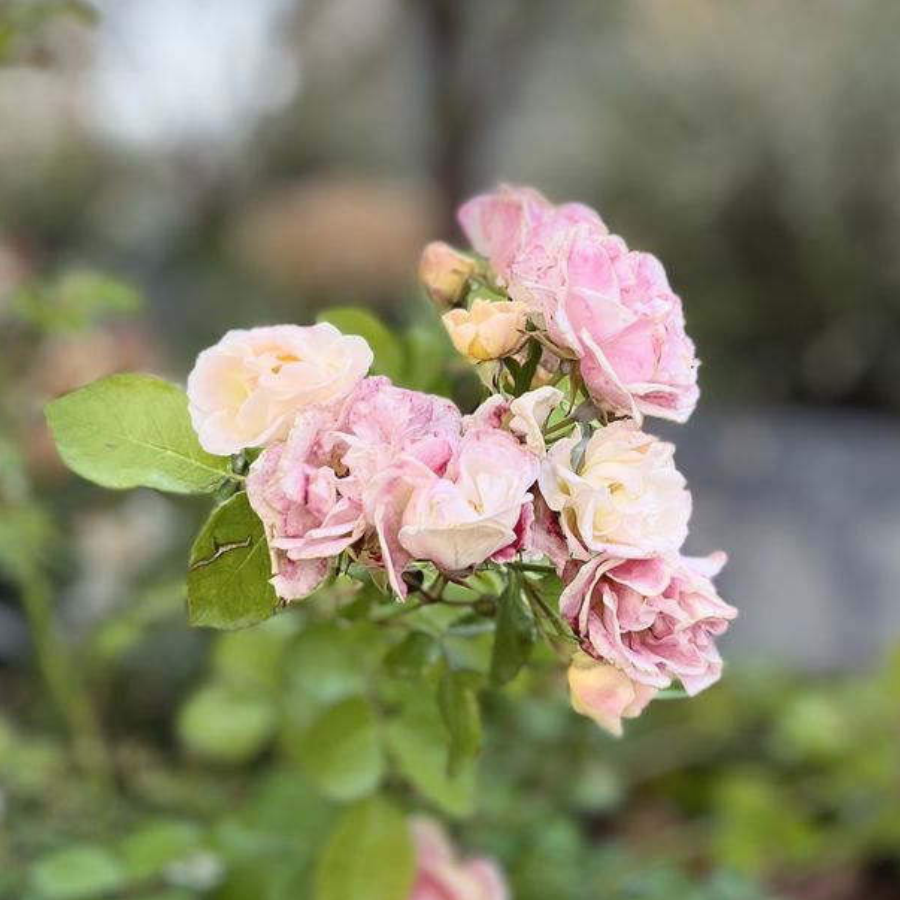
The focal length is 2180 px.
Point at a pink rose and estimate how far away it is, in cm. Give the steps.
Location: (393, 460)
Opposite edges: (394, 593), (399, 385)
Span in the image = sqrt((399 - 394)^2 + (593 - 385)^2) = 208 px
Physical span ≈ 4.4 cm
Distance = focal length * physical span / span in the image = 2180 * 4.4 / 208 = 46.1 cm
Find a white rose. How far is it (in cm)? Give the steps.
Location: (269, 381)
Opposite edges: (191, 415), (364, 341)
Span in the image = sqrt((364 - 191)^2 + (415 - 341)^2) = 188 px
Physical span ≈ 4.1 cm
Distance = focal length * physical span / span in the image = 2180 * 4.1 / 188 = 47.5 cm
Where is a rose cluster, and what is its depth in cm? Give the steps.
Location: (497, 455)
Opposite edges: (226, 333), (720, 558)
Span in the image = sqrt((720 - 226)^2 + (558 - 333)^2) = 543 px
Physical span ≈ 11.7 cm
Distance = focal length * physical span / span in the image = 2180 * 11.7 / 543 = 47.0 cm
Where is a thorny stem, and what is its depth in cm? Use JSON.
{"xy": [33, 566], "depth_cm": 73.3}
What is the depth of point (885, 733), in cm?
94.5
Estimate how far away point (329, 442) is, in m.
0.466
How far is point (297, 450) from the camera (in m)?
0.464
